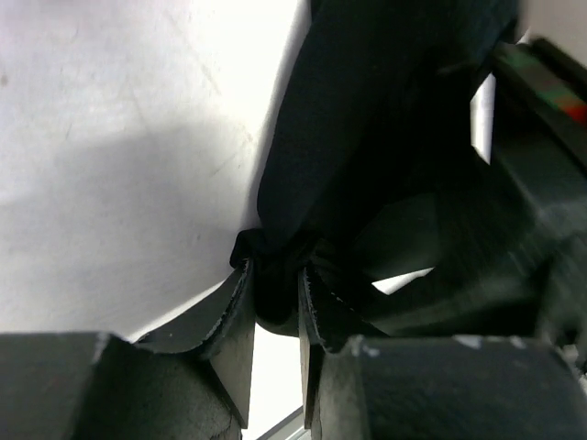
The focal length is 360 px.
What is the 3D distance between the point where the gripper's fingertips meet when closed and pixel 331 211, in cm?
3.2

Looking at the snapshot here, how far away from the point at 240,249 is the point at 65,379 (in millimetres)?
115

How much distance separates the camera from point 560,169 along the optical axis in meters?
0.07

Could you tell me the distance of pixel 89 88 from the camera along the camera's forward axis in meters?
0.09

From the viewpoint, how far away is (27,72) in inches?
3.13

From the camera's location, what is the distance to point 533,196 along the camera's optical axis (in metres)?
0.07

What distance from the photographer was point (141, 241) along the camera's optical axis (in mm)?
118

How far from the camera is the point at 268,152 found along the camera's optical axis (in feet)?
0.44

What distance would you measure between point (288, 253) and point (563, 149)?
3.89 inches

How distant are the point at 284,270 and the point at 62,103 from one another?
0.308ft

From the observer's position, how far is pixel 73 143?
0.09 metres

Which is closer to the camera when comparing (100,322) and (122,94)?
(122,94)

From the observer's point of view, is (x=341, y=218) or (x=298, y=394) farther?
(x=298, y=394)

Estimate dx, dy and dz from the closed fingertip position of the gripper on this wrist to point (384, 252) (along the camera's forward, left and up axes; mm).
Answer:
(17, -48, 4)

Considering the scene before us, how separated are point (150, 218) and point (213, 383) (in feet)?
0.20

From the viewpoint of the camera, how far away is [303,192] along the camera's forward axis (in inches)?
5.69

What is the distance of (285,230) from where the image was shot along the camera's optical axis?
0.15 m

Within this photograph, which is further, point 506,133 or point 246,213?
point 246,213

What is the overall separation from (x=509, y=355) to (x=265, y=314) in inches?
4.89

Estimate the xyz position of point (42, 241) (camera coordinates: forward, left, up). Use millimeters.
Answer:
(98, 69, -5)

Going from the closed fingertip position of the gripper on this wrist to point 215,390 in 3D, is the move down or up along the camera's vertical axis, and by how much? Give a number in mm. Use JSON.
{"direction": "down", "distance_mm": 19}

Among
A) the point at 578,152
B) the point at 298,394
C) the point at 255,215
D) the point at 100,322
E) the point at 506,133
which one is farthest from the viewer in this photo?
the point at 298,394

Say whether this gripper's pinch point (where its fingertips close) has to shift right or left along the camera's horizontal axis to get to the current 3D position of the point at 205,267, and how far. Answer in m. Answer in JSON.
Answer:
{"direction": "left", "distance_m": 0.029}

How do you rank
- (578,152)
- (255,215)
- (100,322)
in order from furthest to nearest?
(255,215), (100,322), (578,152)

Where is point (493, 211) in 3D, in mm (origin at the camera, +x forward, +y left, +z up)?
(87, -49, 3)

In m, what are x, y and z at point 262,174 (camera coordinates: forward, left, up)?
(0.138, 0.011, 0.019)
